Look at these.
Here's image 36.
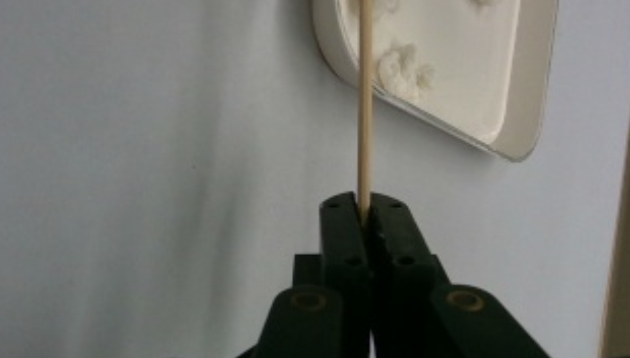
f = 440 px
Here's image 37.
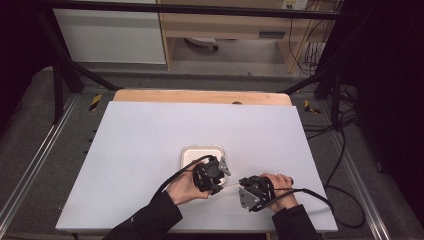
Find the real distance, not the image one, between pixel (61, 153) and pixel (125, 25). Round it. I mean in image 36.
3 cm.
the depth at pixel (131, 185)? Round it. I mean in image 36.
11 cm.
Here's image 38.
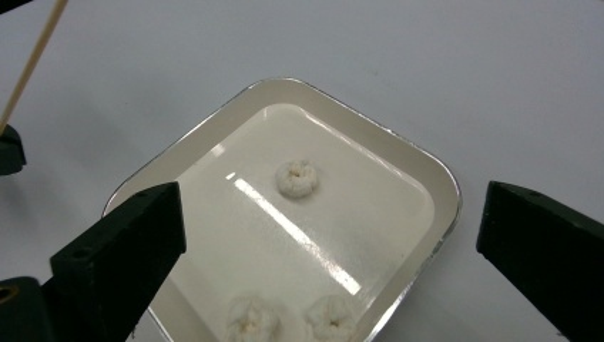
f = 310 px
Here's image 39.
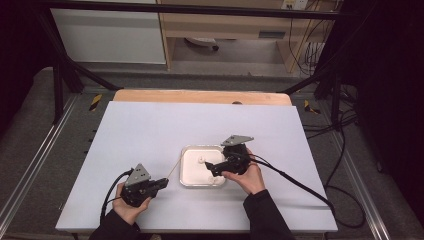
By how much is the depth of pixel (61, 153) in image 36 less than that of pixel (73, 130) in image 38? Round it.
13 cm.
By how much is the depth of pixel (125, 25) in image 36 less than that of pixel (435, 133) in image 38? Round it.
9 cm.
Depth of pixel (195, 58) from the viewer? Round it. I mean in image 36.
12 cm.
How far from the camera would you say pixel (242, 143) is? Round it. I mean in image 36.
13 cm.
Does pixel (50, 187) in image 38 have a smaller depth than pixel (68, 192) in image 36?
No.
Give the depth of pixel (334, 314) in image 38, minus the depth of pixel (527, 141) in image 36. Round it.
-9 cm.
